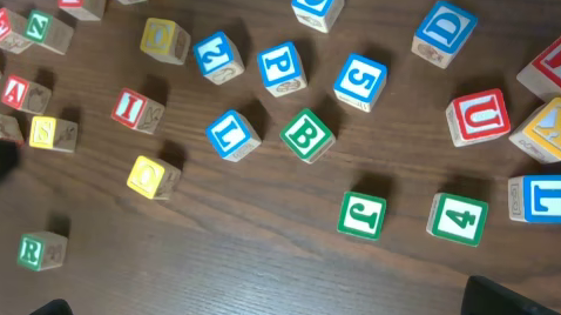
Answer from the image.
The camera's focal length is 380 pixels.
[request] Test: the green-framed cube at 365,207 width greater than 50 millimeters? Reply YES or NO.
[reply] NO
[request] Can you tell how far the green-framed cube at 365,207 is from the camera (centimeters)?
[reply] 27.4 centimeters
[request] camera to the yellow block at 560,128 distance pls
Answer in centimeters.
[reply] 24.0 centimeters
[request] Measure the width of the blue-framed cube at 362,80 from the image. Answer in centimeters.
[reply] 3.2 centimeters
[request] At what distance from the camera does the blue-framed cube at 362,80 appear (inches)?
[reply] 11.0 inches
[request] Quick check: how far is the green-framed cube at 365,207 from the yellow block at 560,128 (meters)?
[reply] 0.131 meters
